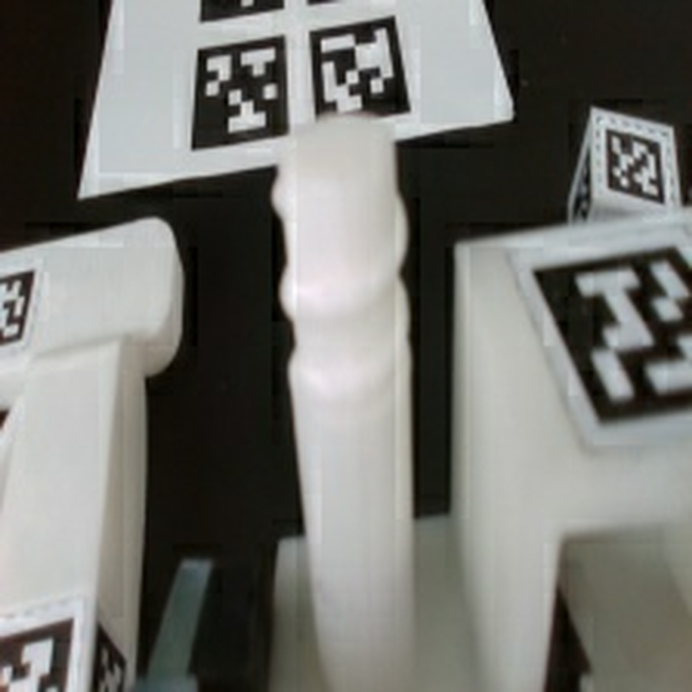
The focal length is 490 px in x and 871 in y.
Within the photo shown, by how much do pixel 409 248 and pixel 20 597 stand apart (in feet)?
0.506

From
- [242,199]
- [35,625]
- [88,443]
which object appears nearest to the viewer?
[35,625]

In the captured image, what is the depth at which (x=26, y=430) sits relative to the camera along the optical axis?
0.154 meters

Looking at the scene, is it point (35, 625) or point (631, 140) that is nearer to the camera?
point (35, 625)

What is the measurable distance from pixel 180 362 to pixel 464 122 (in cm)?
14.8

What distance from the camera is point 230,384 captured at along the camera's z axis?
0.628 feet

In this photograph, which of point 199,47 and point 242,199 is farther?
point 199,47

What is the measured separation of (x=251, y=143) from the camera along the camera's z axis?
242 mm

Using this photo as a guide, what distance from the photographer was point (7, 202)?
0.234m

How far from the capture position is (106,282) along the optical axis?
0.606 ft

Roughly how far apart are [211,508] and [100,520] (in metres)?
0.038

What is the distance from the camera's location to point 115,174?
23.8 centimetres

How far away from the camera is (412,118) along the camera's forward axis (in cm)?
24.4

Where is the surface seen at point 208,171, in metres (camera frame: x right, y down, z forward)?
(-0.069, -0.046, 0.236)

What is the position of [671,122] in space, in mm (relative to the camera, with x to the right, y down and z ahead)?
(154, -59, 235)

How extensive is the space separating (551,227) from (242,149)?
5.75 inches

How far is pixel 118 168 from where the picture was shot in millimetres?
239

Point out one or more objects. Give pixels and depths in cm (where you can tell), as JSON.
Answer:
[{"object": "rounded post", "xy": [341, 341]}, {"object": "marker board", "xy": [295, 94], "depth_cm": 25.5}]
